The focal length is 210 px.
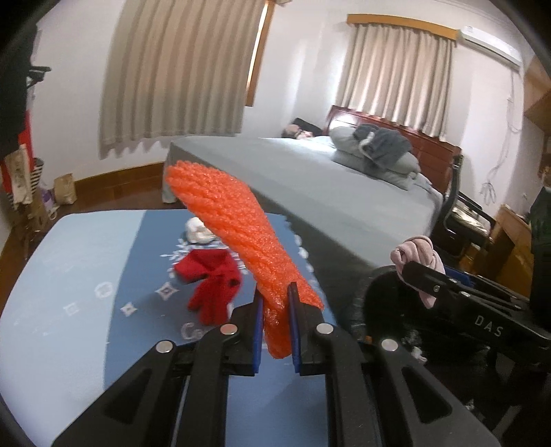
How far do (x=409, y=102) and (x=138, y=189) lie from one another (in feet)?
9.852

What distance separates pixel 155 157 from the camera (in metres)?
1.772

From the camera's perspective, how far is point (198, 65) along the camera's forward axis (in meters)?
1.433

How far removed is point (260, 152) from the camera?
1313mm

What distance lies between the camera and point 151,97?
134.2cm

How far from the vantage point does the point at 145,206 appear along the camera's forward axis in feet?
4.738

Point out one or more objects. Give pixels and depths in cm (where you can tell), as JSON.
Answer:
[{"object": "orange foam net sleeve", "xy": [234, 233]}, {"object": "blue table", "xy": [68, 275]}, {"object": "red cloth", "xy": [209, 278], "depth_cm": 25.9}, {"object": "white crumpled wad", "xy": [198, 232], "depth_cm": 35.3}]

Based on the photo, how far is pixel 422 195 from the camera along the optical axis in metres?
1.331

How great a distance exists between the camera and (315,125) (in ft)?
8.912

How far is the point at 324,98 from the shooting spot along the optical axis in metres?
2.498

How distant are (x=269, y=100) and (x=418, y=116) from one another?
1841 millimetres

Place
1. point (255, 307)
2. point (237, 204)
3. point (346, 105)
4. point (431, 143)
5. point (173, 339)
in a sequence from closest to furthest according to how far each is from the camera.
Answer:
point (255, 307) → point (237, 204) → point (173, 339) → point (431, 143) → point (346, 105)

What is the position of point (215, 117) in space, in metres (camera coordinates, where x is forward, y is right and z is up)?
(1.914, -0.630, 1.231)

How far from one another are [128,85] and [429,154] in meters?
3.006

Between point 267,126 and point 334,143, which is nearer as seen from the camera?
point 334,143

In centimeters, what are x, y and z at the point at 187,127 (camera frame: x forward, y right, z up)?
(177.2, -87.5, 106.3)

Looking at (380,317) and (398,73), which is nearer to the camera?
(380,317)

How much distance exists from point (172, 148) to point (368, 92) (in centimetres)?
230.2
